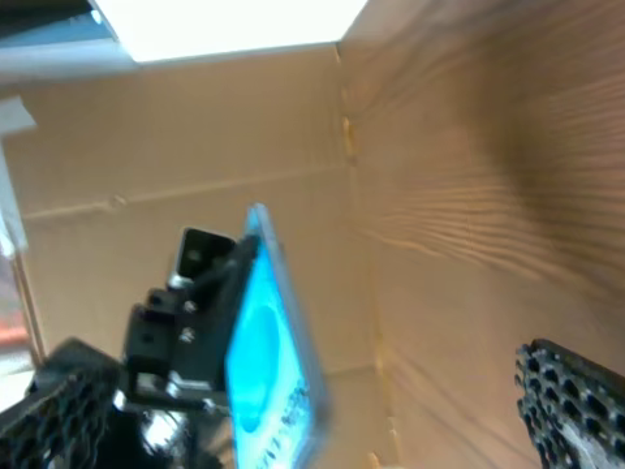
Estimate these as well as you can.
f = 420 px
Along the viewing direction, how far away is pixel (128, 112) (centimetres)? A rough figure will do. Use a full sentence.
The distance between the lens and pixel (128, 112) is 67 cm.
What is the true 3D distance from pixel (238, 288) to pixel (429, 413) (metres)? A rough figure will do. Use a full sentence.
Taking depth into account, pixel (238, 288) and pixel (429, 413) are 0.52 m apart.
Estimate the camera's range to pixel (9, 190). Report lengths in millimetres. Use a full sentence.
From the lens, pixel (9, 190) is about 645 mm away.
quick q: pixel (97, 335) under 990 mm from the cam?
Yes.
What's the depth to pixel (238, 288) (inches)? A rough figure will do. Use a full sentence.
Looking through the camera, pixel (238, 288) is about 8 in away.
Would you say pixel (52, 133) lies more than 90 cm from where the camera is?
No.
